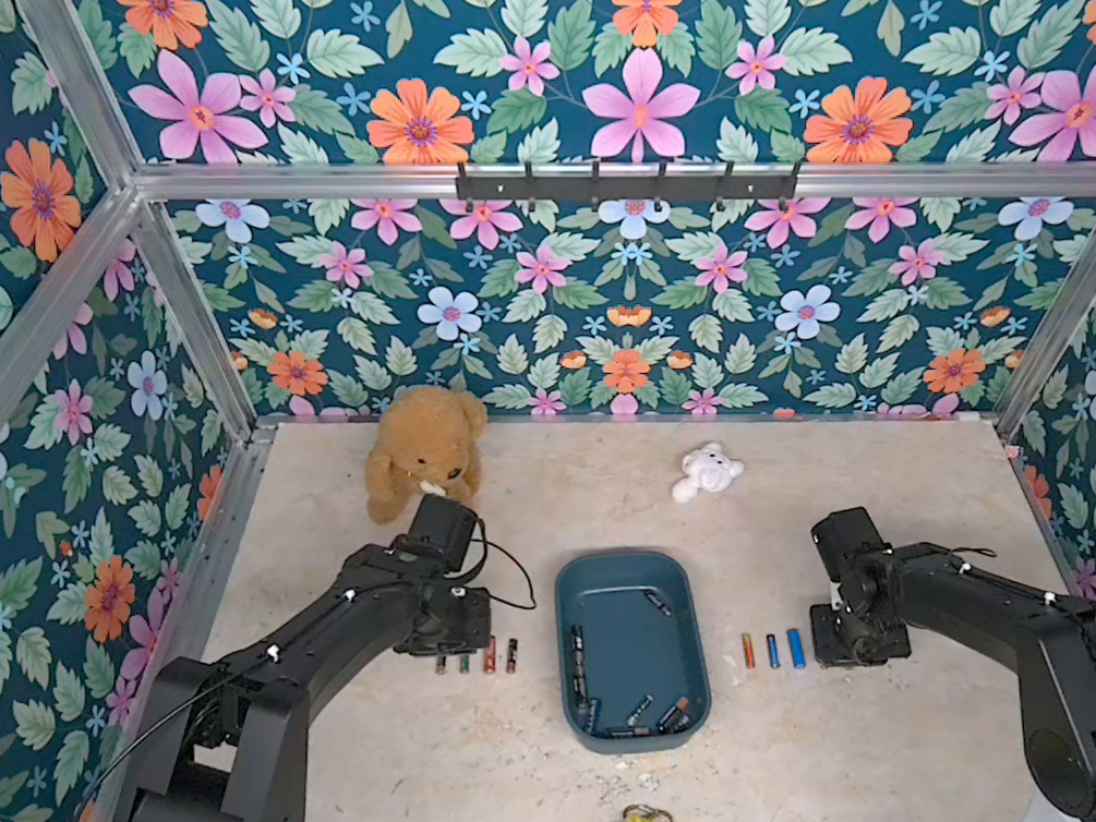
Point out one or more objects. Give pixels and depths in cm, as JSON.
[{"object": "teal plastic storage box", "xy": [634, 653], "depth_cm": 97.5}, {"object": "small white plush bunny", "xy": [706, 468], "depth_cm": 113.1}]
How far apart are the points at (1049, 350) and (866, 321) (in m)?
0.27
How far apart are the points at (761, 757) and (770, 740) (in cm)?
2.4
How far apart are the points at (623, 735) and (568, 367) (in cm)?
55.2
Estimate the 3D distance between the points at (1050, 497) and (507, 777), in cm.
87.8
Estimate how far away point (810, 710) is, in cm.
93.8
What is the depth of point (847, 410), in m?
1.26
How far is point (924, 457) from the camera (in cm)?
120.0
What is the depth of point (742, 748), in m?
0.91
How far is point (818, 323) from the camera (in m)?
1.14
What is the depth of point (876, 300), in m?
1.11
